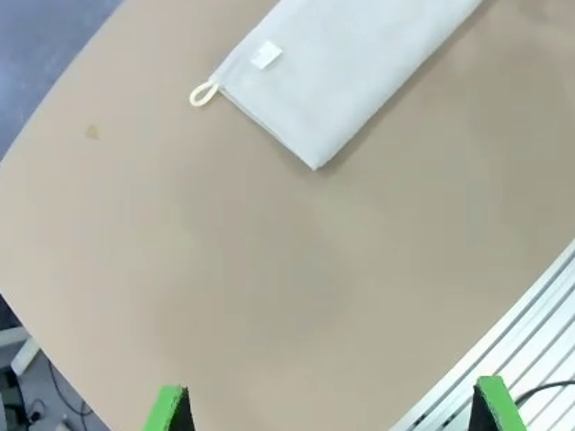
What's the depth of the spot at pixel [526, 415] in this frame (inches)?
23.2 inches.
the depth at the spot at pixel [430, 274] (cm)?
50.0 centimeters.
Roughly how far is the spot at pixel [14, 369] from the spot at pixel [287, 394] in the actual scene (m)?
1.485 meters.
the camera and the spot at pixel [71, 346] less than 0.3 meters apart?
Nope.
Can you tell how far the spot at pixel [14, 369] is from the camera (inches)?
61.8 inches.
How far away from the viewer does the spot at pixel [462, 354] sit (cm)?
48.6 centimeters.
